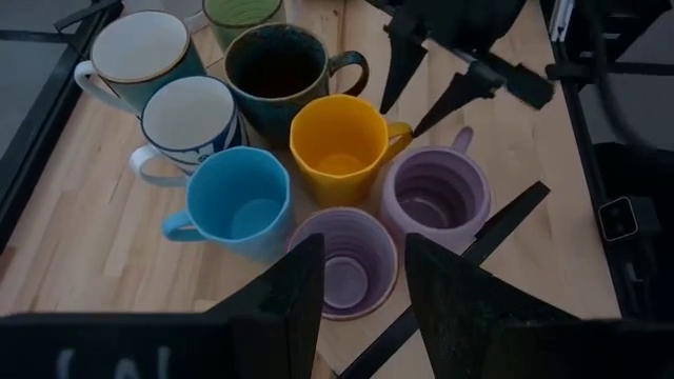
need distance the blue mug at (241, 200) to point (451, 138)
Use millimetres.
about 286mm
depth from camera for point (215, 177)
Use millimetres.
about 306mm
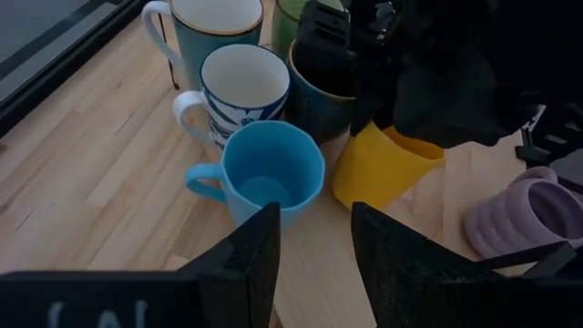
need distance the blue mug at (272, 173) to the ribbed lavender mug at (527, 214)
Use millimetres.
about 287mm
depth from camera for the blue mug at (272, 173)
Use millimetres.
about 324mm
